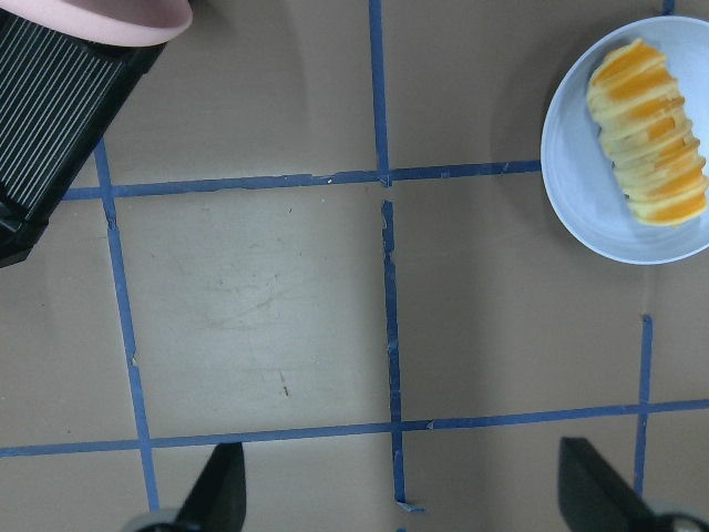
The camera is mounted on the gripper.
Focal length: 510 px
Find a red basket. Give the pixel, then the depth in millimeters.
There isn't a red basket in this view.
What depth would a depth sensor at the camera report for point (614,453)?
Somewhere near 510 millimeters.
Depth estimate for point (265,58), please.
Depth: 426 millimeters.
